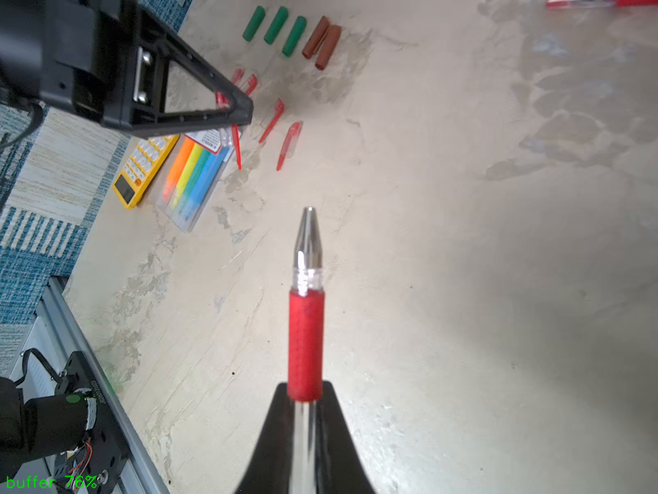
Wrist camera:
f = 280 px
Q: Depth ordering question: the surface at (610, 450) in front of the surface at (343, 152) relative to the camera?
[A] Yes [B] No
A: A
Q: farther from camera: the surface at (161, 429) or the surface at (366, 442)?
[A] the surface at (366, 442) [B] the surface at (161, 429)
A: B
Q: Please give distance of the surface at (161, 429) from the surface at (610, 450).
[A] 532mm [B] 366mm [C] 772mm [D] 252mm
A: B
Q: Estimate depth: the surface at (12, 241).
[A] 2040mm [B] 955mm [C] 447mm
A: C
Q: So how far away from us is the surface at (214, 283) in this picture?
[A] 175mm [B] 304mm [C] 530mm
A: B
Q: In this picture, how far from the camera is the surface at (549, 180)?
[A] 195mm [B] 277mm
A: A
